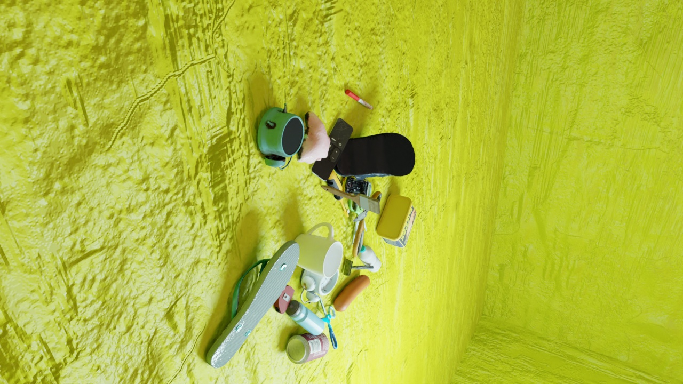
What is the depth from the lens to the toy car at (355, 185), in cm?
120.7
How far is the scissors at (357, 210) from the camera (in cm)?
129.2
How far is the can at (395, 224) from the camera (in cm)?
146.8
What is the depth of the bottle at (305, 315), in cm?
109.8
